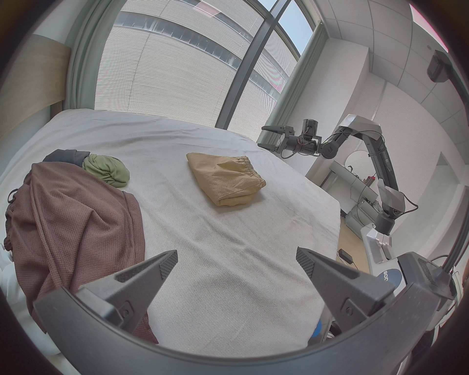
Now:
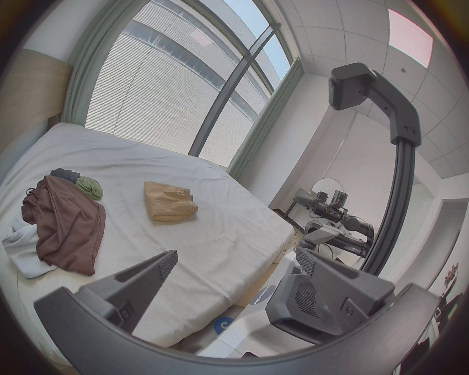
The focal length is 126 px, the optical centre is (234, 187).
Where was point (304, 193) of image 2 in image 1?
[339, 165]
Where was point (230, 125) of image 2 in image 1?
[258, 93]
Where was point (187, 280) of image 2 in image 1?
[293, 287]
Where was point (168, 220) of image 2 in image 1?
[236, 203]
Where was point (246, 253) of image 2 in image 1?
[323, 235]
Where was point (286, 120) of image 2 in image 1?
[316, 86]
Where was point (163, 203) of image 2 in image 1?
[226, 180]
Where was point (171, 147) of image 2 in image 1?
[196, 121]
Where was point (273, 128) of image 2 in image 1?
[302, 95]
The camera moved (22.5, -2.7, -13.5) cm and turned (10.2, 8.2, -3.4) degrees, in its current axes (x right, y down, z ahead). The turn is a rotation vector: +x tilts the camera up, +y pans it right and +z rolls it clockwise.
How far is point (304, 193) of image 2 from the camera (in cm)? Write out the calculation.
In image 1: (339, 165)
Lens distortion: too large to triangulate
Depth by eye ≈ 218.1 cm
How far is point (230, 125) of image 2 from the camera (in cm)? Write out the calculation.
In image 1: (258, 93)
Lens distortion: too large to triangulate
Depth by eye ≈ 179.9 cm
